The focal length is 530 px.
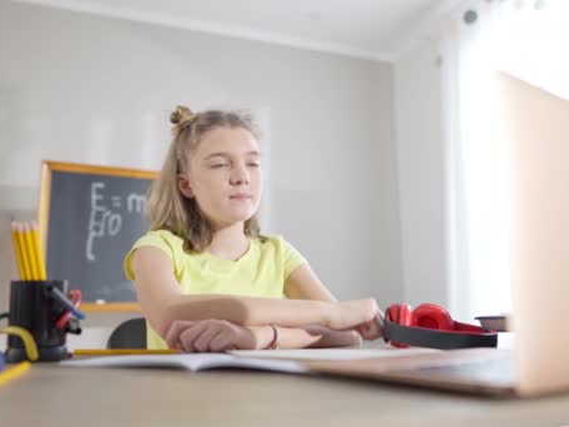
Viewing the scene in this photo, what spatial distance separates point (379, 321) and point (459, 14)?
2230mm

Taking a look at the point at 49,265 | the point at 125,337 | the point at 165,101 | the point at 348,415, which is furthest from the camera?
the point at 165,101

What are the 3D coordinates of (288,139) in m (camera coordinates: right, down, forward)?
(0.02, -0.40, 2.91)

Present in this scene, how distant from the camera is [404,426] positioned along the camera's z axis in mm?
219

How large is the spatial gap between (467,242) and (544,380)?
229cm

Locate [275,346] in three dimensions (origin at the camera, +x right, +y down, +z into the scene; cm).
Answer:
(-1, 17, 69)

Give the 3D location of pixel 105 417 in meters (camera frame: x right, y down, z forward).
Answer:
(-0.07, 0.09, 0.22)

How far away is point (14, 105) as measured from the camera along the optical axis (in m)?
2.38

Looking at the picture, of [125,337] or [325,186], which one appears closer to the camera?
[125,337]

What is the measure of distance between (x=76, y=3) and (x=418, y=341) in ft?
8.40

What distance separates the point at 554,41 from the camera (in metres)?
2.11

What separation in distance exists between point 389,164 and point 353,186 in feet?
0.88

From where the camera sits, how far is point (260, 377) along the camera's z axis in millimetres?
347

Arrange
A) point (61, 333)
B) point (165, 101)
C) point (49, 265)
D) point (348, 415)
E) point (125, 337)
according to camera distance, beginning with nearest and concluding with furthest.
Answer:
point (348, 415)
point (61, 333)
point (125, 337)
point (49, 265)
point (165, 101)

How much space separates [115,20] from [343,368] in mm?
2682

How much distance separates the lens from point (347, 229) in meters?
2.96

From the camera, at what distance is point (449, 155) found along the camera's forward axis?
2613 millimetres

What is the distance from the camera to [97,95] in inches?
100

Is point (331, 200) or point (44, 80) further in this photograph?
point (331, 200)

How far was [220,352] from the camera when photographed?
0.56 metres

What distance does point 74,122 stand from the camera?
2.48 meters

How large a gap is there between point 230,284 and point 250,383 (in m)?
0.83

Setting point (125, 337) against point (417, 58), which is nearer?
point (125, 337)
